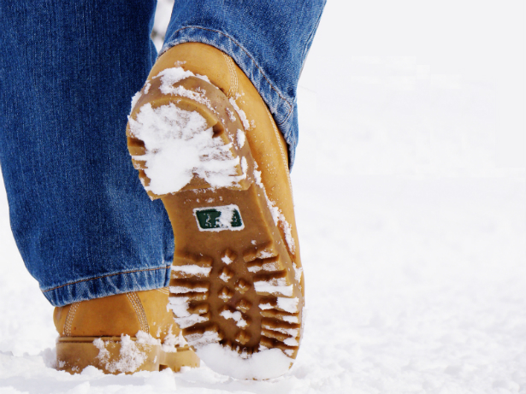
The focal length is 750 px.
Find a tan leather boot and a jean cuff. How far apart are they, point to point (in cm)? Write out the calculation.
Tan leather boot: pixel (221, 209), depth ≈ 57.5 cm
Jean cuff: pixel (251, 72), depth ≈ 57.1 cm
Difference across the image ≈ 10.8 cm
Depth difference = 57.5 - 57.1 = 0.4 cm
Straight-line distance = √(difference across the image² + depth difference²) = √(10.8² + 0.4²) = 10.8 cm
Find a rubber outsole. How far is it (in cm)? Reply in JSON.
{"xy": [229, 251], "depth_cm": 59.1}
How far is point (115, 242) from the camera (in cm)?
66.6
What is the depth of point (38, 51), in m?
0.66
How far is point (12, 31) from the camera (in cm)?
67.1
